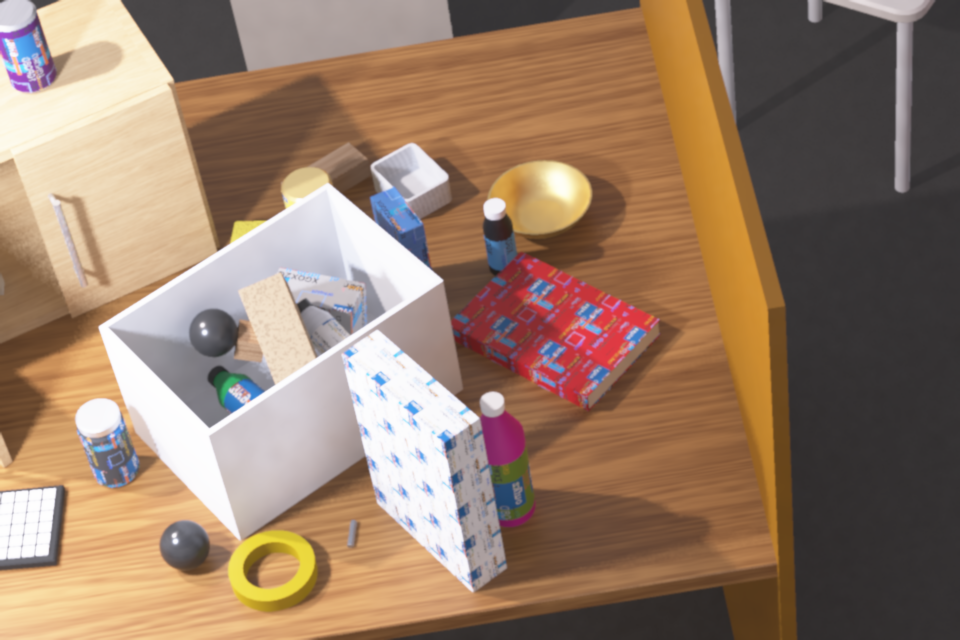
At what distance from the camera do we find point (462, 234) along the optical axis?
3540 mm

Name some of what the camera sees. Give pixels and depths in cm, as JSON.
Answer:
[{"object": "box", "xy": [426, 459], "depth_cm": 295.9}]

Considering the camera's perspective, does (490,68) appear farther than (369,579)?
Yes

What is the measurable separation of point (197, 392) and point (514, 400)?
1.474ft

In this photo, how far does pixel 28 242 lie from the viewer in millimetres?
3612

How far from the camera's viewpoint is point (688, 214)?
3.514 meters

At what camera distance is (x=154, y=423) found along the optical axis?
127.37 inches

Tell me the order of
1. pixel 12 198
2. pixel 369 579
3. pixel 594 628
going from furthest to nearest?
pixel 594 628
pixel 12 198
pixel 369 579

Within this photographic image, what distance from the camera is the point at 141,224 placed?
346.1cm

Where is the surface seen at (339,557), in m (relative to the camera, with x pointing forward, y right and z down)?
(3.164, -0.185, 0.312)

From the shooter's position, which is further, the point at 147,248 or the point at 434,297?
the point at 147,248

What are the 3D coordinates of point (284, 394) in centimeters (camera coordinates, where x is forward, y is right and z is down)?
(309.4, -25.1, 9.6)

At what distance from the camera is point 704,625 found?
13.310 ft

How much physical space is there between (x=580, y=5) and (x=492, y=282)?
186.9 cm

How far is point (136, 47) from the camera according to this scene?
3395 millimetres

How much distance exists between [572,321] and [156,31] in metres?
2.197

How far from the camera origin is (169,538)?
10.295 feet

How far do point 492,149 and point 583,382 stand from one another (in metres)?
0.525
